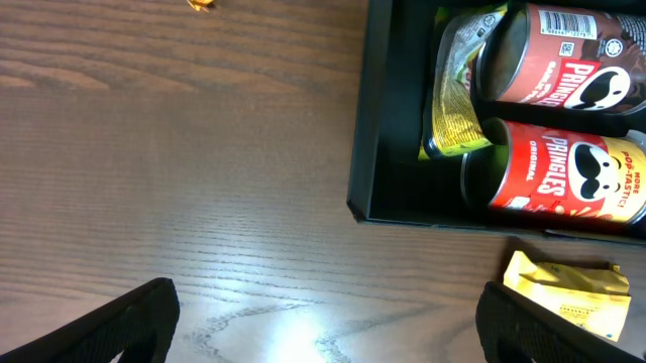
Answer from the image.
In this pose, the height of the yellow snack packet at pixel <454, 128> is 4.9 cm.
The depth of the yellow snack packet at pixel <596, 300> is 25.5 cm.
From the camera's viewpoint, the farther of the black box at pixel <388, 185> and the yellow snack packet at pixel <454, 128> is the black box.
